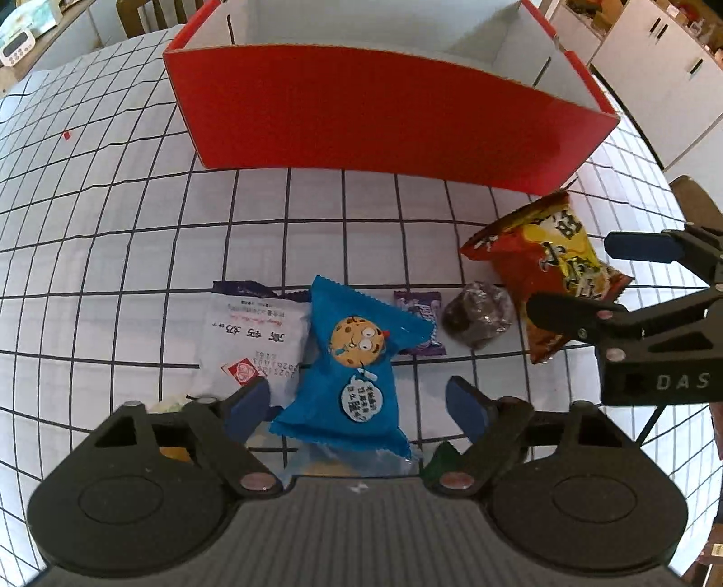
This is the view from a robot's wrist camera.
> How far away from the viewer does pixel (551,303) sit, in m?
approximately 0.137 metres
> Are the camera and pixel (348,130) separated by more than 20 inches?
no
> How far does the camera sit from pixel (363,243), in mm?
approximately 214 millimetres
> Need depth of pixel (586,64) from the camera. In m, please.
approximately 1.573 metres
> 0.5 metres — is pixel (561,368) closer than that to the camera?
yes
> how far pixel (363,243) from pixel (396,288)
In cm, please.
approximately 3.6 centimetres
